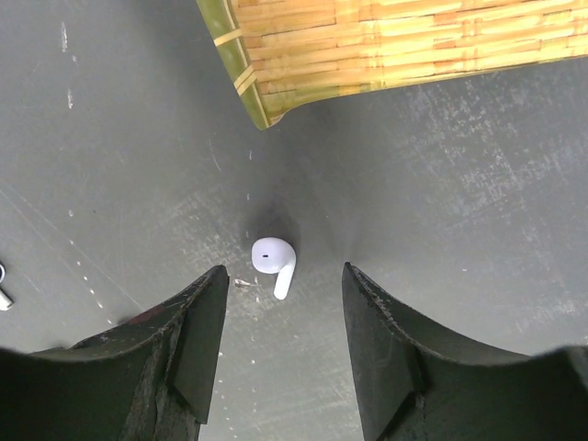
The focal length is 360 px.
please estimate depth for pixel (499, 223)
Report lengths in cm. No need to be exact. 14 centimetres.
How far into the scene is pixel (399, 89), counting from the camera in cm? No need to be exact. 13 centimetres.
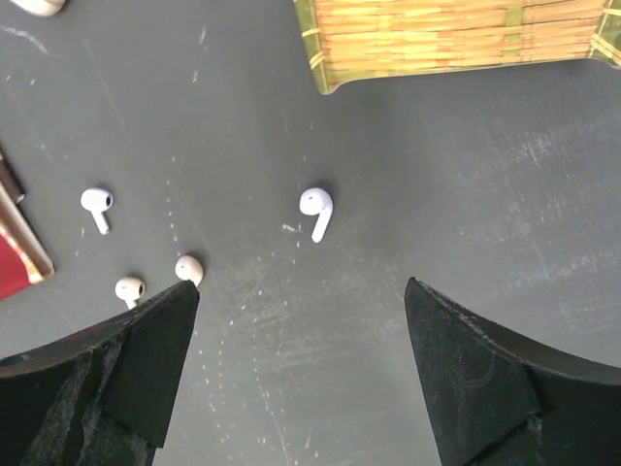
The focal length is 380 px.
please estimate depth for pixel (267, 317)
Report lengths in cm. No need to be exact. 25 centimetres.
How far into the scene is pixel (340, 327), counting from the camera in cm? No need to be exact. 24 centimetres.
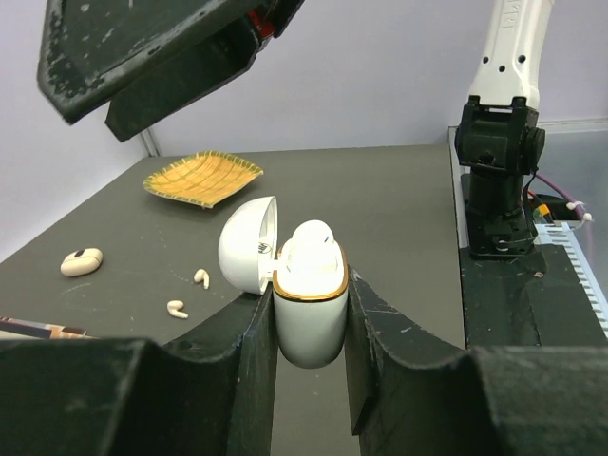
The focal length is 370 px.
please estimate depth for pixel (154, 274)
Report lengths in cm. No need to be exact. 51 centimetres.
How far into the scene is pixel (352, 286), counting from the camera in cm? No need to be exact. 12 centimetres.
